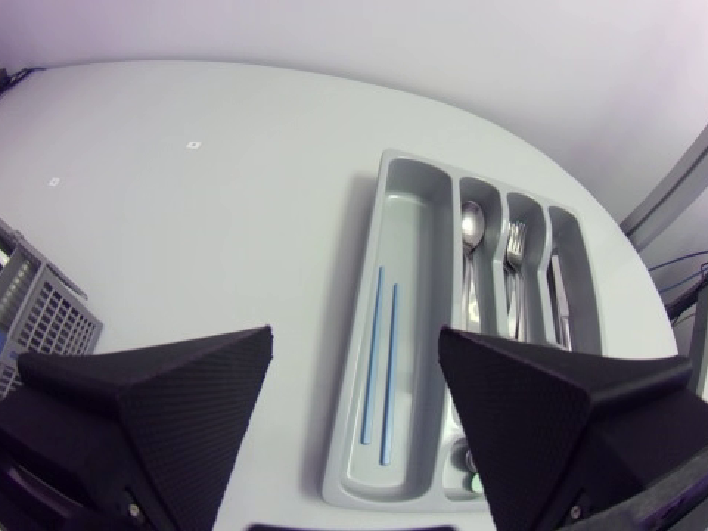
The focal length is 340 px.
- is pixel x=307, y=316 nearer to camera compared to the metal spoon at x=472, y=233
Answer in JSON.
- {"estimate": true}
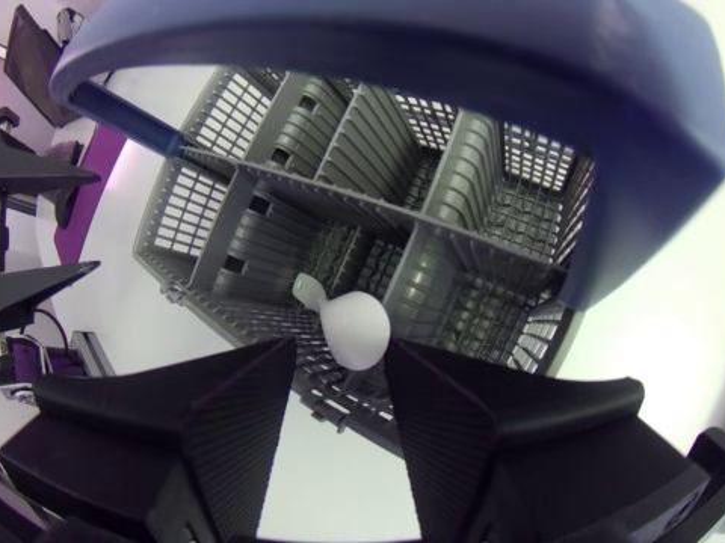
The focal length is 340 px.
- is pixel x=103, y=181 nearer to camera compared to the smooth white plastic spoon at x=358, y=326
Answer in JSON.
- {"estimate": false}
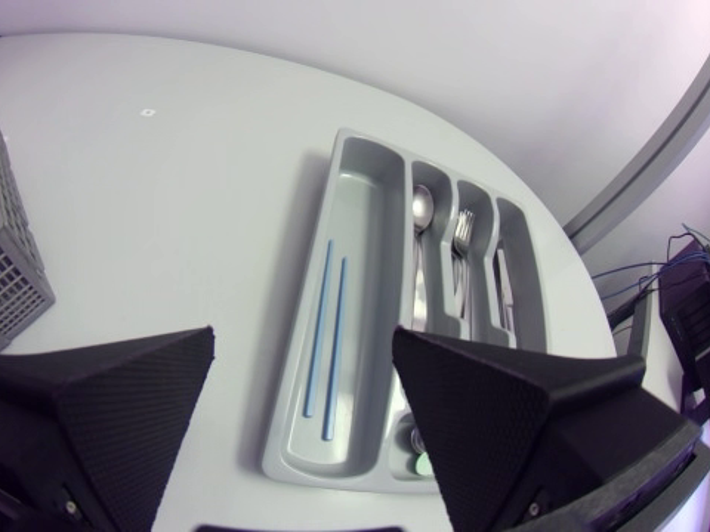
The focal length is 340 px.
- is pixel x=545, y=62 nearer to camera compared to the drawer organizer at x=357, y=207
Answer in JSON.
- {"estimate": false}
